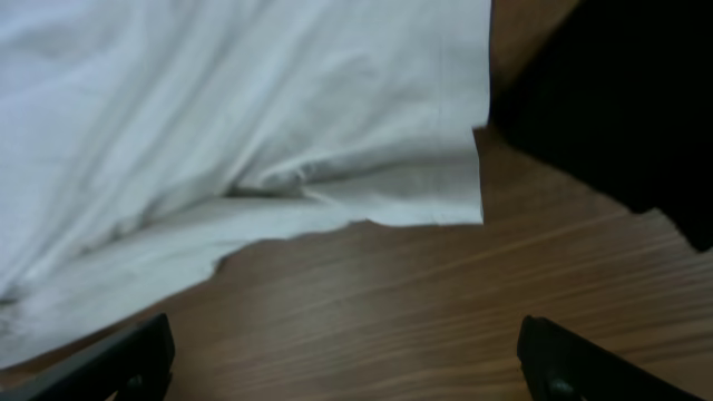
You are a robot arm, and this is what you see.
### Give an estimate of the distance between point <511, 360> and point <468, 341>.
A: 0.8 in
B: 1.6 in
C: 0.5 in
B

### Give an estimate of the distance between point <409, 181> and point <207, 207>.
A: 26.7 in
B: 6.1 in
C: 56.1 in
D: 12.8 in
B

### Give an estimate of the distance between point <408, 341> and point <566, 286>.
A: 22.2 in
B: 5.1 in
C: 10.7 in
B

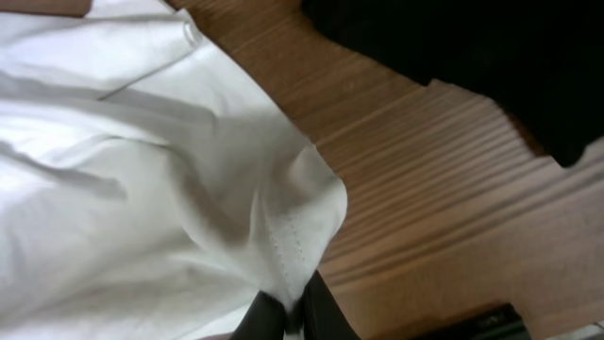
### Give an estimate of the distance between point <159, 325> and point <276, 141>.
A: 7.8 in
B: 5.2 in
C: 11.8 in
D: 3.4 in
A

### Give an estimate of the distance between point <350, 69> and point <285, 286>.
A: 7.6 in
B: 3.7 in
A

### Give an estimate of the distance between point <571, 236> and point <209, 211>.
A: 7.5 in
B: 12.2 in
B

